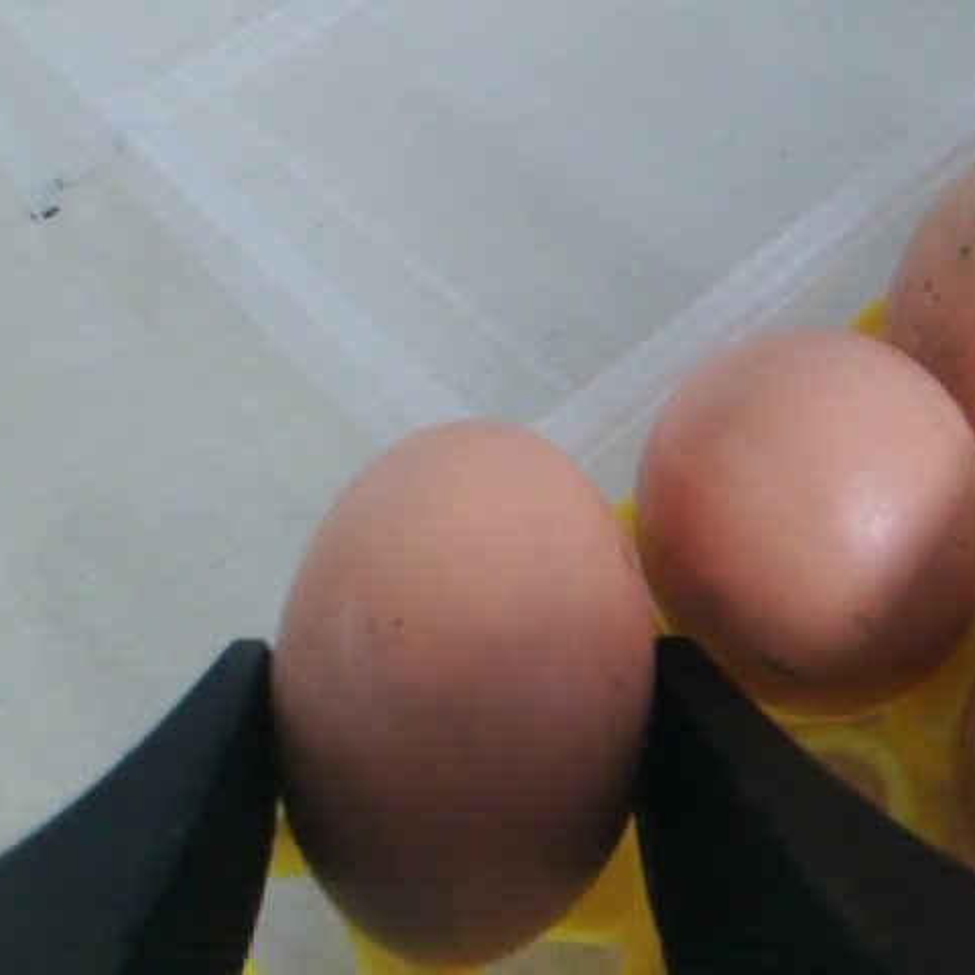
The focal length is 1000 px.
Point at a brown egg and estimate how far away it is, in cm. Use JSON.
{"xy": [462, 685], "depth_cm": 8.9}
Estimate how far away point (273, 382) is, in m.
0.235
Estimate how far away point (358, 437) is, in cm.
22.0
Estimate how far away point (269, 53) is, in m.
0.317
